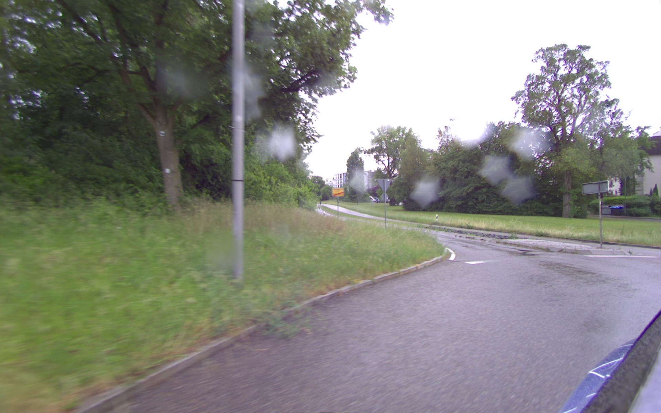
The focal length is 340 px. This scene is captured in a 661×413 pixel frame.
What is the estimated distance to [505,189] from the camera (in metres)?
54.0

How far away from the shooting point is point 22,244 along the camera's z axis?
4.72 m

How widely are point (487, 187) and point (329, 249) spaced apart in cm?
5185

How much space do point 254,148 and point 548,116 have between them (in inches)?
1564

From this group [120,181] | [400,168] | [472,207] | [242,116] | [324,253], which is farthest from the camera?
[400,168]

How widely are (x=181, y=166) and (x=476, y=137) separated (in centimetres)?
5465

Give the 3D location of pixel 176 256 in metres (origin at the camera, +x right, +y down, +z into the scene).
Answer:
(-2.20, 0.76, 5.02)

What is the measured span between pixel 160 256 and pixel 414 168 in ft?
221

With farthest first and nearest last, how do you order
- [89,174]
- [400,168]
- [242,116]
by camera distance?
[400,168]
[89,174]
[242,116]

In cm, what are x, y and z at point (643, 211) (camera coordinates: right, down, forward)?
(4821, 132, 5193)

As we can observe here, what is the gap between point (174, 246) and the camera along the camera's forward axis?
5.47 metres

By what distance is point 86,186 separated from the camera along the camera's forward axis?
1176 cm

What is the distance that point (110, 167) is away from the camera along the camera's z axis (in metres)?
13.3

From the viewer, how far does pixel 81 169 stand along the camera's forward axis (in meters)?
12.3

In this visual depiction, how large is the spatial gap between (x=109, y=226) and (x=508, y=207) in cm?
5250

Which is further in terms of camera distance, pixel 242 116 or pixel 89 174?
pixel 89 174

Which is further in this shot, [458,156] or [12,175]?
[458,156]

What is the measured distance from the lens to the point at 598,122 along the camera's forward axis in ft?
132

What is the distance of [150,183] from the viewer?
14402 mm

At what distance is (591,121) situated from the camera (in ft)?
144

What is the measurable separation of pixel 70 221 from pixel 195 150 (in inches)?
459

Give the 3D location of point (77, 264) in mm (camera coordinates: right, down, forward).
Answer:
(-3072, 738, 4230)

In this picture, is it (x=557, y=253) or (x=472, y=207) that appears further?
(x=472, y=207)
